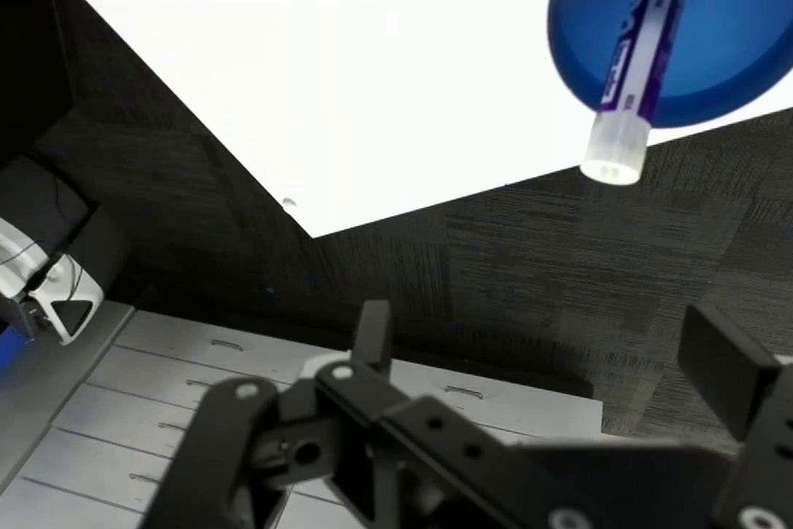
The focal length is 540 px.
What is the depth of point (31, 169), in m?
1.49
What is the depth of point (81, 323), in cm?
172.5
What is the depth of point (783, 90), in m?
0.25
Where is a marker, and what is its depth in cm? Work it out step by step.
Position in the image: (636, 80)
Opposite edges: (606, 82), (657, 96)
Span in pixels = √((657 − 606)² + (96 − 82)²) = 53 px
Real span ≈ 1.6 cm
Distance = focal length × real span ÷ span in pixels = 540 × 1.6 ÷ 53 = 16.3 cm
